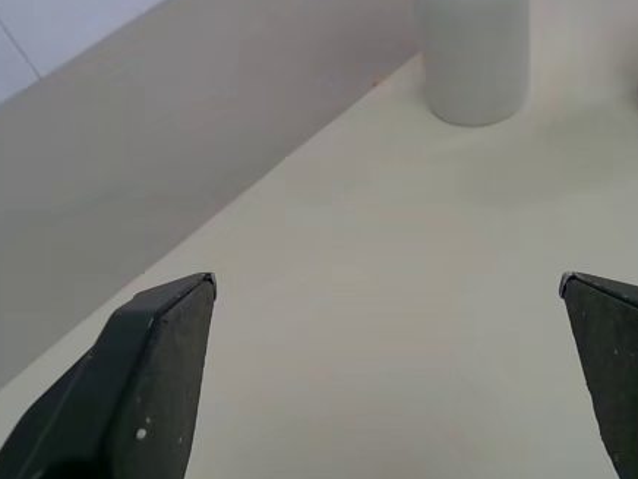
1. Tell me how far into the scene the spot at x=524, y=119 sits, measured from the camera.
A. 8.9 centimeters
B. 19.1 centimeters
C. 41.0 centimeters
C. 41.0 centimeters
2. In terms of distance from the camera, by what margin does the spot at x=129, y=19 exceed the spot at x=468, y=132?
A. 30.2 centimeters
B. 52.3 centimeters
A. 30.2 centimeters
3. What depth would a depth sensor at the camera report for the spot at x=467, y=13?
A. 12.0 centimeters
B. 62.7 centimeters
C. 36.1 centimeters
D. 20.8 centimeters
C. 36.1 centimeters
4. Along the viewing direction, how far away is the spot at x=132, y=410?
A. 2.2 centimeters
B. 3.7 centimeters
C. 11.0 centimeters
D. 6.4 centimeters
D. 6.4 centimeters
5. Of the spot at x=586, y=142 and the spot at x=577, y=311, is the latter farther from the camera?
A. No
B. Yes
A. No
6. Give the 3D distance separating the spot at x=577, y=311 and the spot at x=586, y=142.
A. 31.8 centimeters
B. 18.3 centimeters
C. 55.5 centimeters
A. 31.8 centimeters
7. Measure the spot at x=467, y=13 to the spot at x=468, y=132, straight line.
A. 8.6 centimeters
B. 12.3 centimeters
A. 8.6 centimeters
